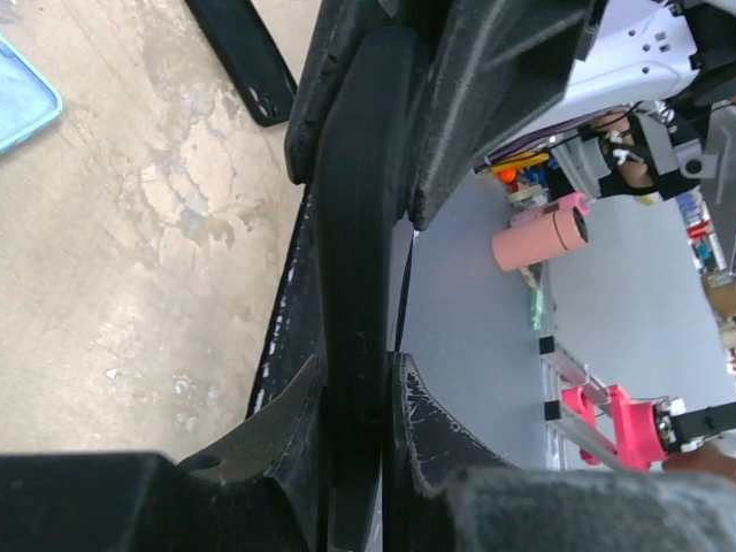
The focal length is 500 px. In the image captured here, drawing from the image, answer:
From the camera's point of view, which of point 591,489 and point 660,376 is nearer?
point 591,489

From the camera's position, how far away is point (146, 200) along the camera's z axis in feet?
1.14

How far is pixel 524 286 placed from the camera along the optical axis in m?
0.85

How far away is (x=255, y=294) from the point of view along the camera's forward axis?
396mm

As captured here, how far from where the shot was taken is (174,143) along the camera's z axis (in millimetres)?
378

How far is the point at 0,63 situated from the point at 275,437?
0.33 m

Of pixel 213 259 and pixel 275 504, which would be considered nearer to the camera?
pixel 275 504

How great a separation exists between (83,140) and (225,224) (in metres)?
0.11

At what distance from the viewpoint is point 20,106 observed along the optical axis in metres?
0.30

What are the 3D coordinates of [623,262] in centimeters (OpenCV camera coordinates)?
(143.0, -7.3, 268.9)

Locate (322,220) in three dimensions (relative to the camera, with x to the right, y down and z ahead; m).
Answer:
(-0.007, -0.009, 0.076)

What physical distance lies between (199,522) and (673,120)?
91.2 cm

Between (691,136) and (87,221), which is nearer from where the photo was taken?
(87,221)

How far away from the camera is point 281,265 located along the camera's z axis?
427 mm

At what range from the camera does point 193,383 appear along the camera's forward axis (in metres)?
0.33

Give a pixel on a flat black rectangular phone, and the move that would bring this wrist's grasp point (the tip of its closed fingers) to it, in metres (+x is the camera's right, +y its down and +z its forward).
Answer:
[354,230], offset (-0.001, -0.033, -0.072)

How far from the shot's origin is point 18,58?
0.30m

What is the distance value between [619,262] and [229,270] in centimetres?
277.3
